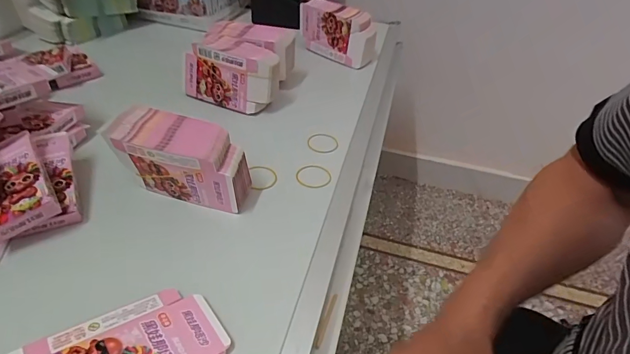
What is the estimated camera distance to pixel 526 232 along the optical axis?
1.186 feet

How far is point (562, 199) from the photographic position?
362 millimetres

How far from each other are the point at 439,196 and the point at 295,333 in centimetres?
136.0

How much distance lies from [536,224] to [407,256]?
38.14 inches

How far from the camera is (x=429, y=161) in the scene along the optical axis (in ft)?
5.230

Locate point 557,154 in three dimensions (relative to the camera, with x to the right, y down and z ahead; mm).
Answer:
(933, -88, 1490)

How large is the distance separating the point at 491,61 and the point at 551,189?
16.14 inches

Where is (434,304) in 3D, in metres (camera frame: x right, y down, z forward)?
(0.351, 0.377, 1.140)

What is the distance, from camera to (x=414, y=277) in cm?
121.9

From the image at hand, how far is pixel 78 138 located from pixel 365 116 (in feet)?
1.367

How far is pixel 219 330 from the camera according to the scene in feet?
1.085

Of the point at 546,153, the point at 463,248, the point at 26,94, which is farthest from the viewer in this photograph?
the point at 546,153

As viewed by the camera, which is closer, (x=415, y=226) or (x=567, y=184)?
(x=567, y=184)

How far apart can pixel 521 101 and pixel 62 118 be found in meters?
0.811

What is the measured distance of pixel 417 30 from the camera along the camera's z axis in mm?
635

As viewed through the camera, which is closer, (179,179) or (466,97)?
(179,179)

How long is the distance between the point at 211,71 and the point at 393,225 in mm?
1000

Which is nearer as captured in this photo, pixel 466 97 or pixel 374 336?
pixel 466 97

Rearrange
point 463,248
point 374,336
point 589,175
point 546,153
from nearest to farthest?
1. point 589,175
2. point 374,336
3. point 463,248
4. point 546,153

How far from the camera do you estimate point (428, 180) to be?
162.0cm

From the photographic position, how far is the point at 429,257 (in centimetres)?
130.0

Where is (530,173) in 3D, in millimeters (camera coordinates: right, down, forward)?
(843, -14, 1512)

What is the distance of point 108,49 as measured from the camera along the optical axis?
2.649 ft
